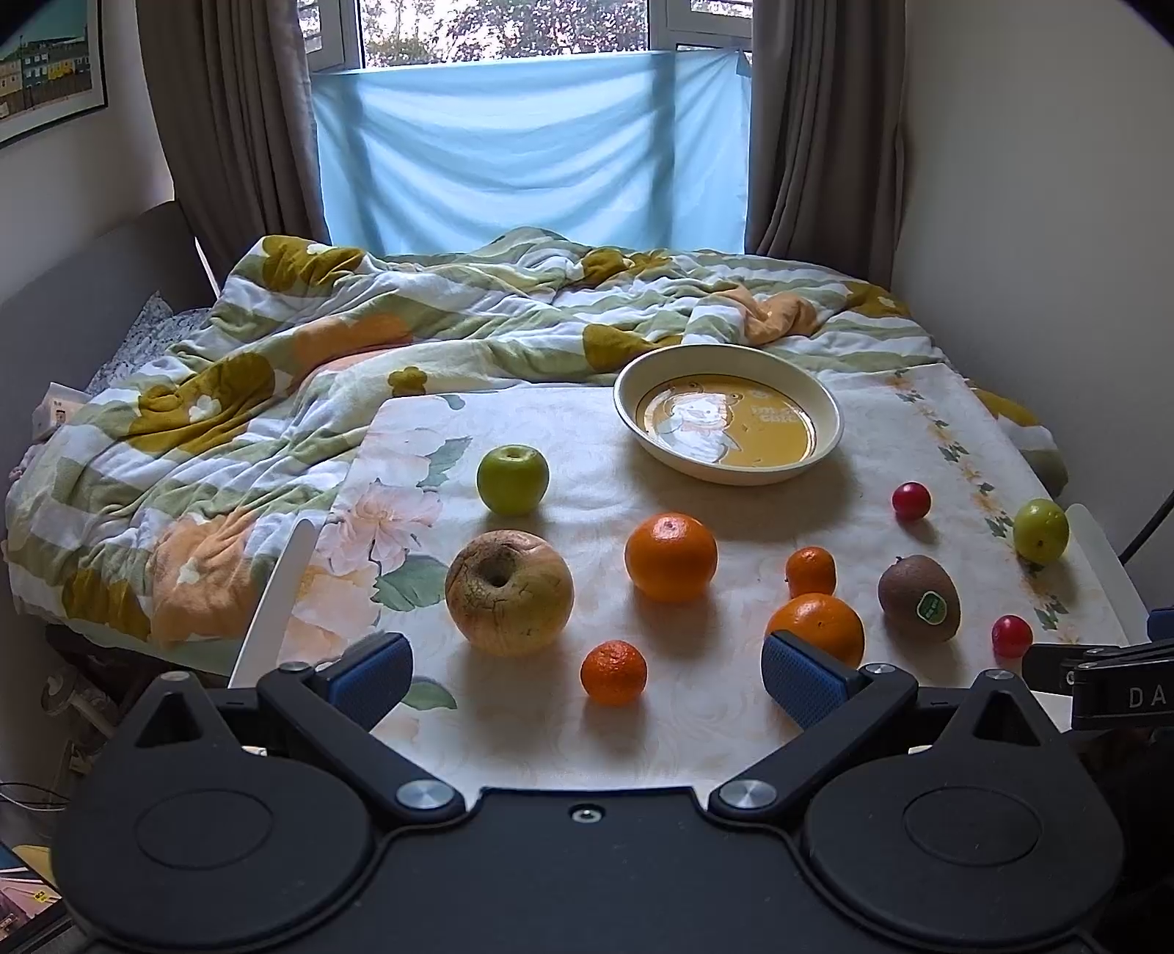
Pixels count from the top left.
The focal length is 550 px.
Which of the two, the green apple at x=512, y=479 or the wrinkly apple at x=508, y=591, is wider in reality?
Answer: The wrinkly apple
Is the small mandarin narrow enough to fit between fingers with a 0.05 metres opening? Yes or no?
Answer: Yes
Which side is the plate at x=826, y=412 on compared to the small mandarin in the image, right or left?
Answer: Right
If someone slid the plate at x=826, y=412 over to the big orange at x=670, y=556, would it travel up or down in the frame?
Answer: Down
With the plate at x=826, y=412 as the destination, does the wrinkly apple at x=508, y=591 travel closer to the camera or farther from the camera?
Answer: Farther
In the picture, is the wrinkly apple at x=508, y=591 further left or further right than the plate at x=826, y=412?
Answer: Left
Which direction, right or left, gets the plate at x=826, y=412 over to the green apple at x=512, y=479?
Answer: Left
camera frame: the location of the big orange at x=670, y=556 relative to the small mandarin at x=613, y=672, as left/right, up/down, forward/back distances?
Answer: Right 0.035 metres, up 0.058 metres, forward 0.042 metres
